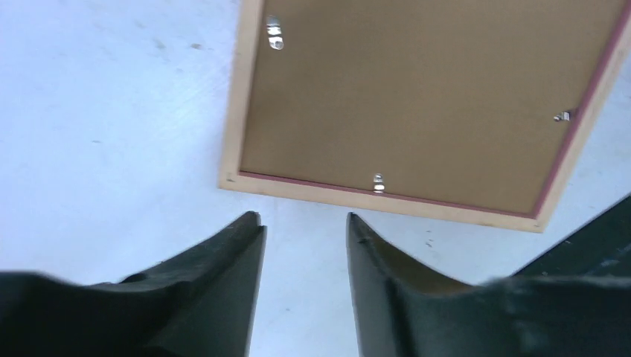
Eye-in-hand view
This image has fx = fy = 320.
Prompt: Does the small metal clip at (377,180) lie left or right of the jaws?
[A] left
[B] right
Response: [B]

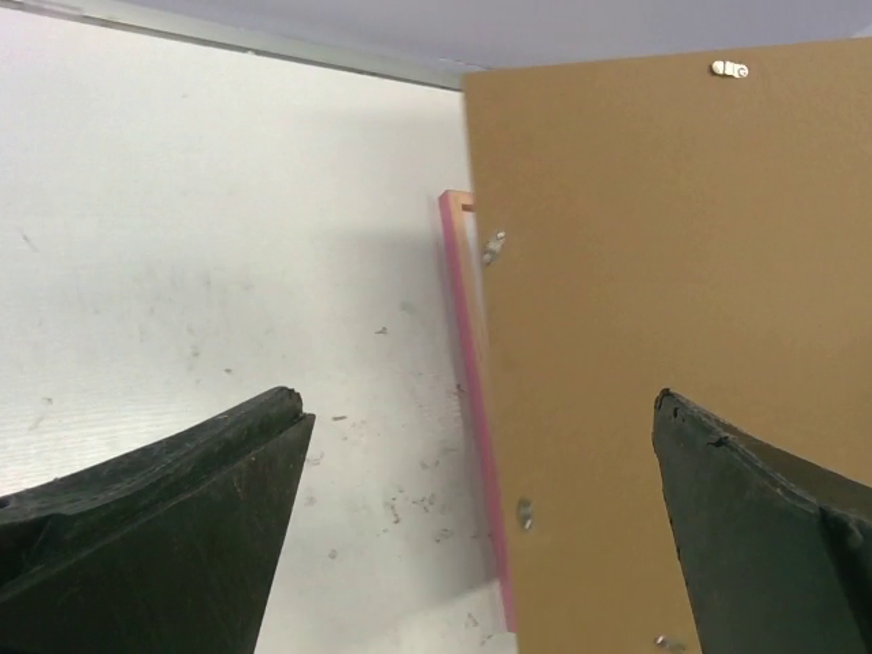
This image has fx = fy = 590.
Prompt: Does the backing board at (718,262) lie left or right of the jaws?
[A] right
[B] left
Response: [A]

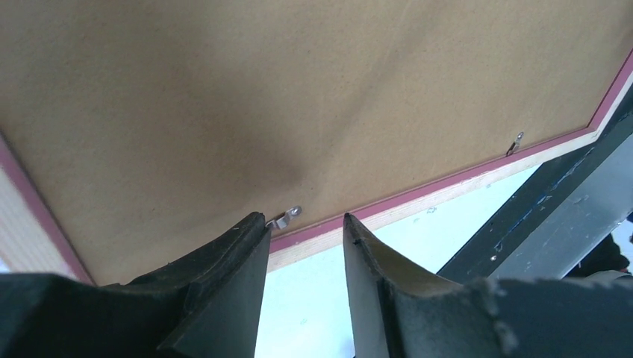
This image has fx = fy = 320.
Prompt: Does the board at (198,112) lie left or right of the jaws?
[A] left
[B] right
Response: [A]

